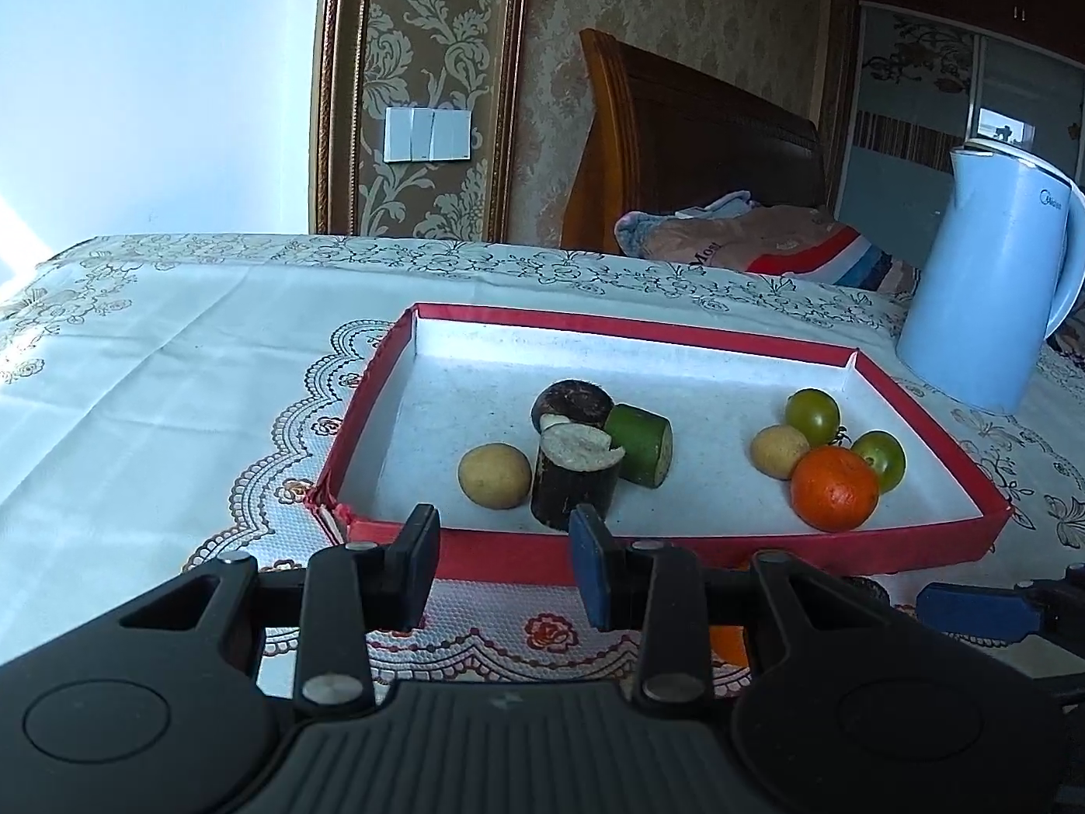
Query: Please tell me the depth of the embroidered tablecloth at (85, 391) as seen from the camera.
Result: 283 millimeters
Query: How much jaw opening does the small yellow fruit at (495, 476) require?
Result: 30 millimeters
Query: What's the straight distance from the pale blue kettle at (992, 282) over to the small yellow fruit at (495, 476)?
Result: 462 millimeters
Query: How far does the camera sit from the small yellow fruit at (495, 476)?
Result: 232 millimeters
